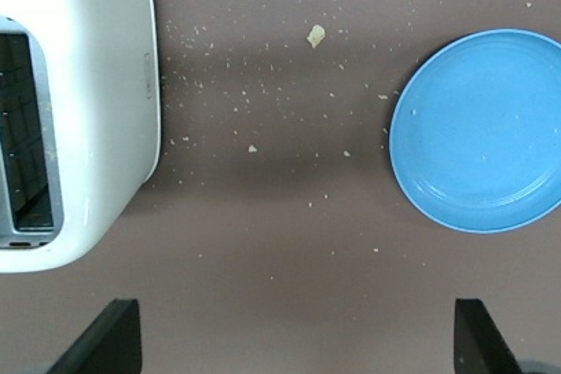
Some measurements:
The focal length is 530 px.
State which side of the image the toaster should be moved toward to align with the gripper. right
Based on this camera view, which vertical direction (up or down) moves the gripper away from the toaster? down
